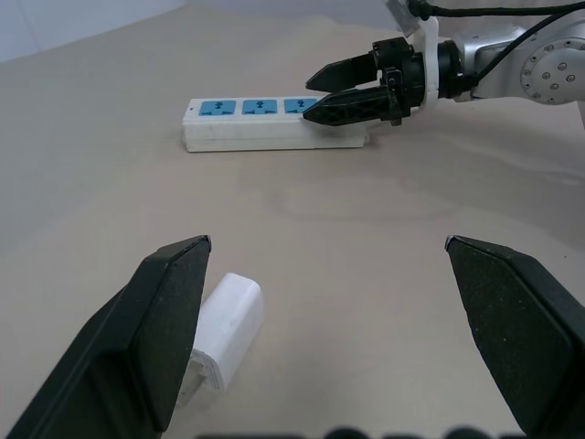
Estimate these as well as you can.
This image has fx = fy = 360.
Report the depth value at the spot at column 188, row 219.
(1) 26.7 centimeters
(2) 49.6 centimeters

(1)

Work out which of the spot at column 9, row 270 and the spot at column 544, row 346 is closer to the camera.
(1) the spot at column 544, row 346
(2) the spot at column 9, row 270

(1)

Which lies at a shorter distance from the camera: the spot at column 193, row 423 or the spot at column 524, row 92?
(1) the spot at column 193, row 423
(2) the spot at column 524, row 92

(1)

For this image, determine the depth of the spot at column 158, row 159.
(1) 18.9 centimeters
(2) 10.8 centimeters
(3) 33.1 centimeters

(3)

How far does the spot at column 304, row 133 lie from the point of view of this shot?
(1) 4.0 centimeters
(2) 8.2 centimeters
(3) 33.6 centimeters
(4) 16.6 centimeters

(3)

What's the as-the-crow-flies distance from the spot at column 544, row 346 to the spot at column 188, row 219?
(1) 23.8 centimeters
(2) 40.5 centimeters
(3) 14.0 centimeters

(1)

